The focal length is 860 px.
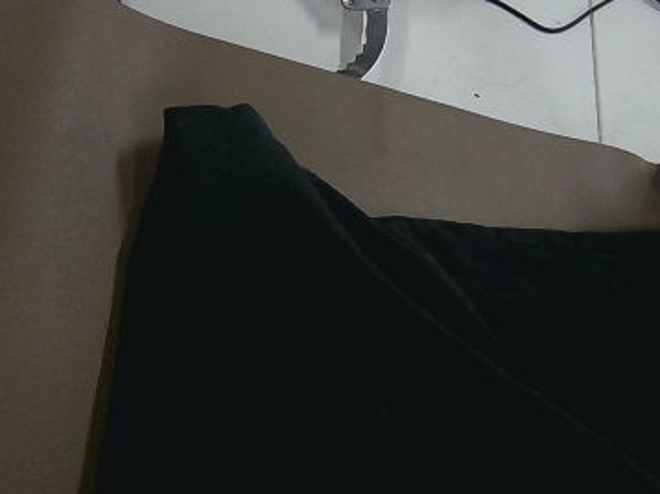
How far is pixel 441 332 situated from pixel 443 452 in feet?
0.156

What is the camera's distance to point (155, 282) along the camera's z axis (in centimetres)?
34.2

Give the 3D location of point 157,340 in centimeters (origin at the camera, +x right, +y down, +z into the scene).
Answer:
(-6.4, 3.4, 33.5)

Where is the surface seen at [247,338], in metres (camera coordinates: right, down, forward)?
(-0.031, 0.035, 0.342)

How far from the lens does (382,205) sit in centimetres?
39.2

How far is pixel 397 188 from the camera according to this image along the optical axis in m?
0.397

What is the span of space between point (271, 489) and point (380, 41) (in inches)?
12.05

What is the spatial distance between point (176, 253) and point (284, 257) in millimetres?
42

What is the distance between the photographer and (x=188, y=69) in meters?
0.382

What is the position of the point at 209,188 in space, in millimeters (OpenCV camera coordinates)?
(-48, -23, 347)

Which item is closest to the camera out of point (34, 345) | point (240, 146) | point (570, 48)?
point (34, 345)

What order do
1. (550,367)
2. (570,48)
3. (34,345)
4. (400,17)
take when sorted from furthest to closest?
(570,48), (400,17), (550,367), (34,345)

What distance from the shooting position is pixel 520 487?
346mm

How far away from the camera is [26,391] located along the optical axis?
31.4 centimetres

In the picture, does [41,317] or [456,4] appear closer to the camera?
[41,317]

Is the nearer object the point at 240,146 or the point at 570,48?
the point at 240,146

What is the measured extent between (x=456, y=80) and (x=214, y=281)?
288 mm

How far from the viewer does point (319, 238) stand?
344mm

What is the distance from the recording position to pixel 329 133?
39.5 cm

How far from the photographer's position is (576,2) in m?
0.640

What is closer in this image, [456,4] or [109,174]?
[109,174]

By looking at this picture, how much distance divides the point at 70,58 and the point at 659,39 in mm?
482

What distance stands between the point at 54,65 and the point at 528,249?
226mm
